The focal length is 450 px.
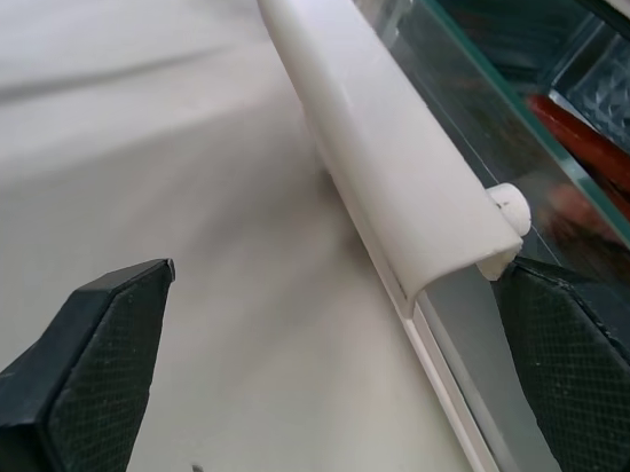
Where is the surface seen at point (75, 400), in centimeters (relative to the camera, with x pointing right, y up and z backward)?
(-3.2, -2.2, -6.0)

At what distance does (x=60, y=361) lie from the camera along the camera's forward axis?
6.1 cm

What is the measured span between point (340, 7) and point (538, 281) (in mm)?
83

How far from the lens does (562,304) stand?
2.86 inches

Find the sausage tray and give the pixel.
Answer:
(627, 110)

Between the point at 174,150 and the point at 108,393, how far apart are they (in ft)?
0.80

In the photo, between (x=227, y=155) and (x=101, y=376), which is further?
(x=227, y=155)

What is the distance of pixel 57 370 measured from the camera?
6.0 centimetres

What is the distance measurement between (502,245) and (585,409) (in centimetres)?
2.8

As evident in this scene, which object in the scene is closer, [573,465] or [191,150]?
[573,465]

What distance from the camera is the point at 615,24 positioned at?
0.13 m

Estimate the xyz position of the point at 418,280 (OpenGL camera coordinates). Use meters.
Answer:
(0.018, -0.008, -0.080)

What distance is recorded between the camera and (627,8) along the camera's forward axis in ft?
0.41

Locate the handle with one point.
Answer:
[380,166]

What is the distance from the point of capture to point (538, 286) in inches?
3.18

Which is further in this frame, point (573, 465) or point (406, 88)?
point (406, 88)

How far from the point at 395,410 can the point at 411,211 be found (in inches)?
5.89

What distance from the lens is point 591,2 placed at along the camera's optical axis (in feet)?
0.45

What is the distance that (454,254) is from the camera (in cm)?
7.8
